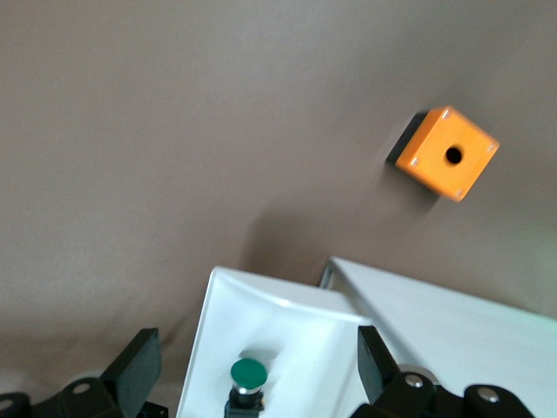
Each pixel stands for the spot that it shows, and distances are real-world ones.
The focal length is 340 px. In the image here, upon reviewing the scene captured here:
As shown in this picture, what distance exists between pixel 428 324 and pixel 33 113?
17.92 inches

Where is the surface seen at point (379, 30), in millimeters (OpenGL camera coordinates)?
(114, 208, -386)

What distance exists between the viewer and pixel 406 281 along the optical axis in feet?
1.407

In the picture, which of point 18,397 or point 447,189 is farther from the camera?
point 447,189

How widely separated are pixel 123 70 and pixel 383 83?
0.975 ft

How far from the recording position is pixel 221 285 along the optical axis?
1.115ft

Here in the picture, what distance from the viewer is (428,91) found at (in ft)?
1.332

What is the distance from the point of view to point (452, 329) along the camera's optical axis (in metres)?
0.292

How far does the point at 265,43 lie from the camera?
376mm

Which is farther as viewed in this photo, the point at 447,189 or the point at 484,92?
the point at 484,92

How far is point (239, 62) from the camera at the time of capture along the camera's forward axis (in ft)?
1.240

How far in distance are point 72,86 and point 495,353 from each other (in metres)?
0.481

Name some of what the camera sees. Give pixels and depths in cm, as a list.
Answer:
- button (248, 374): 33.3 cm
- drawer (296, 322): 35.8 cm

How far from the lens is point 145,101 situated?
0.377 meters

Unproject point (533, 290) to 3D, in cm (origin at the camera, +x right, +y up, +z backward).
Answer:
(36.5, -11.6, -48.2)

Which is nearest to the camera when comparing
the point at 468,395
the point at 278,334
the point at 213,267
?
the point at 468,395

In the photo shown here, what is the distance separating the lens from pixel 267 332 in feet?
1.169

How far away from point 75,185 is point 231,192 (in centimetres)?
18.1
